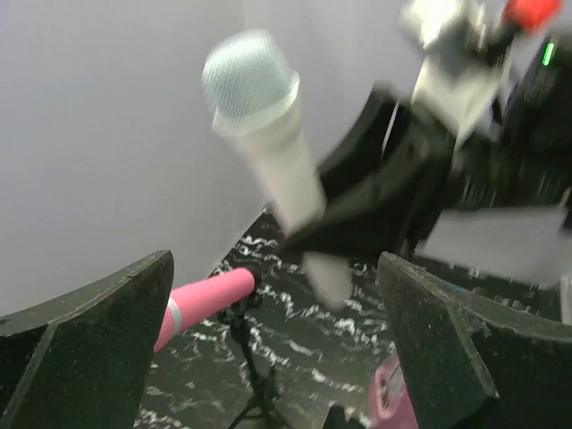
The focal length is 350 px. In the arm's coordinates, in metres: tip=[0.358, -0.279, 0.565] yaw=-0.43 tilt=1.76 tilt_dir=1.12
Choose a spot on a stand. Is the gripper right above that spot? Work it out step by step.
Stand: at (235, 319)
Where the gripper would land: below the image
Error right in the image ≈ -0.074 m
Error up in the image ≈ 0.137 m
Image right, in the arm's axes = (cos(yaw), sin(yaw)) = (cos(-0.43), sin(-0.43)) = (0.909, -0.417)
Image up, in the arm's axes = (-sin(yaw), cos(yaw)) = (0.417, 0.909)
Move = error right · image right + error up · image up = -0.074 · (0.909, -0.417) + 0.137 · (0.417, 0.909) = (-0.010, 0.155) m
New position = tip + move = (0.358, -0.279) + (-0.010, 0.155) = (0.348, -0.124) m
Distance to move = √((-0.010)² + 0.155²) = 0.155 m
Lined up (within 0.02 m)? 0.155 ≥ 0.02, so no
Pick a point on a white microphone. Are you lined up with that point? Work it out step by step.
White microphone: at (251, 84)
Where the gripper would land: below the image
Error right in the image ≈ -0.007 m
Error up in the image ≈ 0.070 m
Image right, in the arm's axes = (cos(yaw), sin(yaw)) = (cos(-0.43), sin(-0.43)) = (0.909, -0.417)
Image up, in the arm's axes = (-sin(yaw), cos(yaw)) = (0.417, 0.909)
Move = error right · image right + error up · image up = -0.007 · (0.909, -0.417) + 0.070 · (0.417, 0.909) = (0.023, 0.067) m
New position = tip + move = (0.358, -0.279) + (0.023, 0.067) = (0.381, -0.212) m
Distance to move = √(0.023² + 0.067²) = 0.071 m
Lined up (within 0.02 m)? 0.071 ≥ 0.02, so no
